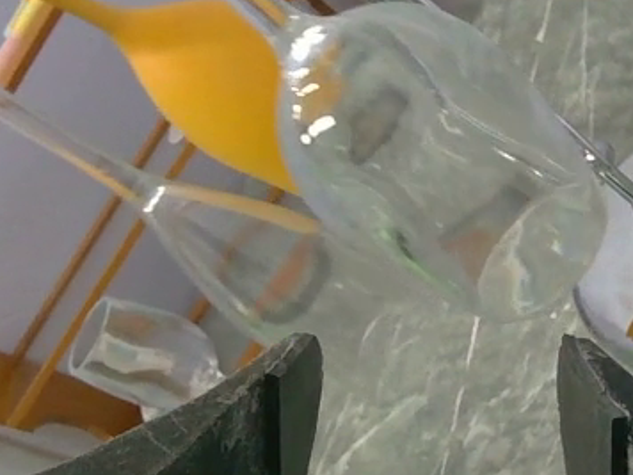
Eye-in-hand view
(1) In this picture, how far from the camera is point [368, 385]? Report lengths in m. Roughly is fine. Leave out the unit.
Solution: 0.58
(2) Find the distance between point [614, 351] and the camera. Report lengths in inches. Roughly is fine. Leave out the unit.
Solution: 15
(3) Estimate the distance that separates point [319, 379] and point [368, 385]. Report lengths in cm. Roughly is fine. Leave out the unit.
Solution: 43
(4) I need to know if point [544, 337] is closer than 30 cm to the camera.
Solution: No
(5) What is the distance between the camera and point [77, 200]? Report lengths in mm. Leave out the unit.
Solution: 899
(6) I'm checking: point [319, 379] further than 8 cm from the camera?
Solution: Yes
